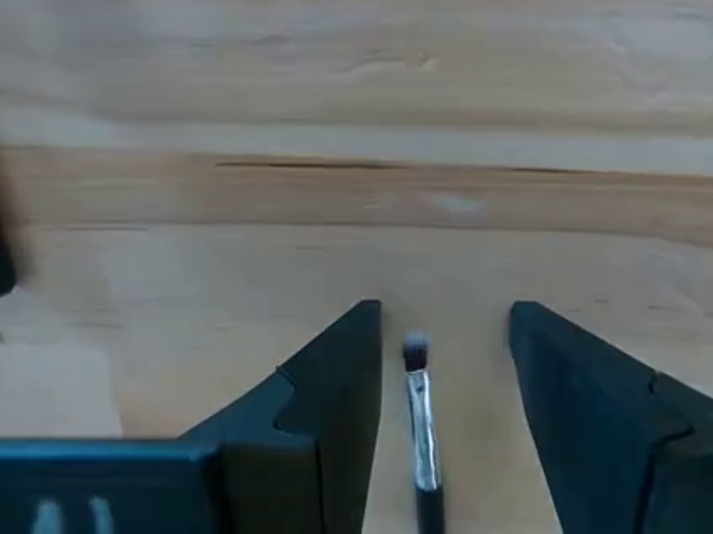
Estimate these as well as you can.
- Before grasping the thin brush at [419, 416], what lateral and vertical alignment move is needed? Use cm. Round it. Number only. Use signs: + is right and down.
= [-1, 2]
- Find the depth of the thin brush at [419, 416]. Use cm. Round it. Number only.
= 12
